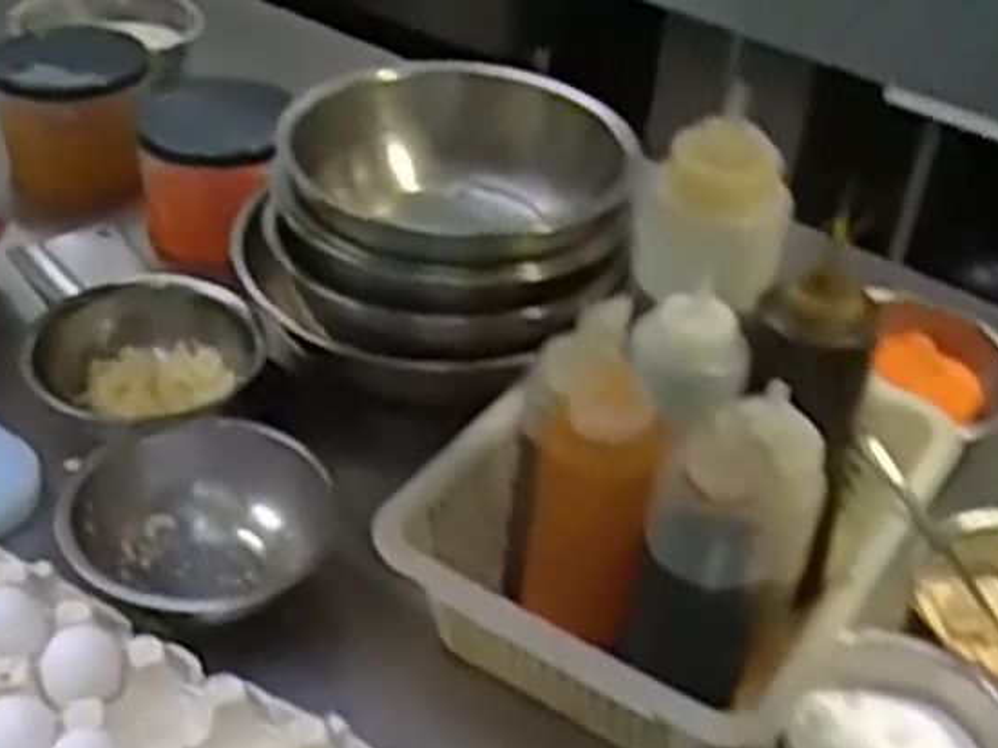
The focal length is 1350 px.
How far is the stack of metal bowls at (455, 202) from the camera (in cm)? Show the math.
Edges: (270, 181), (634, 181)
Actual size ≈ 25.5 cm
Size in pixels = 634 - 270 = 364 px
Depth = focal length * actual size / size in pixels = 1350 * 25.5 / 364 = 94.6 cm
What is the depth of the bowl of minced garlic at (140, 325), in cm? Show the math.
Edges: (24, 378), (256, 319)
Actual size ≈ 16.2 cm
Size in pixels = sqrt((256 - 24)^2 + (378 - 319)^2) = 239 px
Depth = focal length * actual size / size in pixels = 1350 * 16.2 / 239 = 91.5 cm
